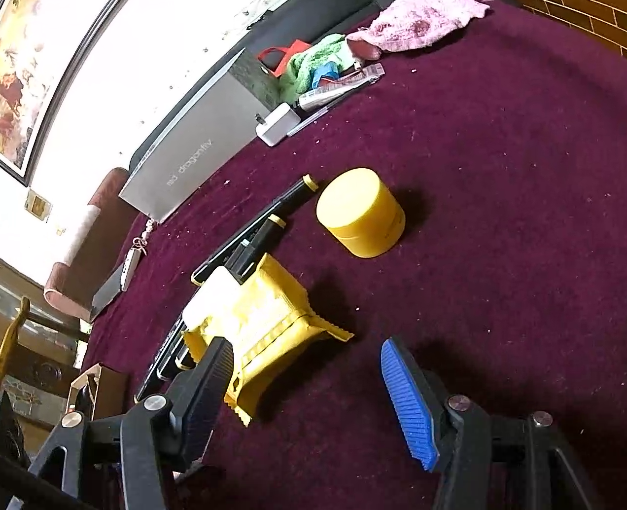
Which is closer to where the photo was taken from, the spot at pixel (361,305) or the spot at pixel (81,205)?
spot at pixel (361,305)
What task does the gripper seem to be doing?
Reaching to pick up an object
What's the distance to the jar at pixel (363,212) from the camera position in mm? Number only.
140
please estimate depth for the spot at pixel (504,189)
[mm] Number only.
128
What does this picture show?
A two-fingered gripper reaches over a dark purple cloth surface holding a yellow packet, a yellow cylindrical object, black stick-like items and a grey box, with household clutter behind.
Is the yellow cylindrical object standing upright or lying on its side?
It is standing upright.
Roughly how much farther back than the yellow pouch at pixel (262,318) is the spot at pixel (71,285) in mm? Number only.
932
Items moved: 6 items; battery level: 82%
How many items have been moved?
6 items
